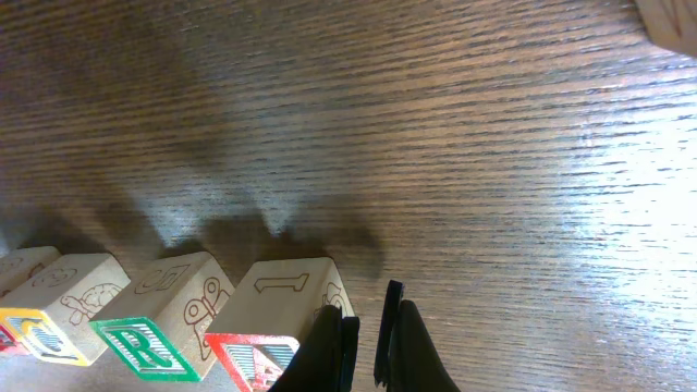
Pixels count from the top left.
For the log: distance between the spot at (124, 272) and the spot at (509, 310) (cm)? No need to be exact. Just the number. 15
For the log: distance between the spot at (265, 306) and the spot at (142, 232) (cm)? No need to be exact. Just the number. 6
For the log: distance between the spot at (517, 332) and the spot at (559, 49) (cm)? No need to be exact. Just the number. 8
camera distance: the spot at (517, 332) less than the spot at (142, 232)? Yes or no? Yes
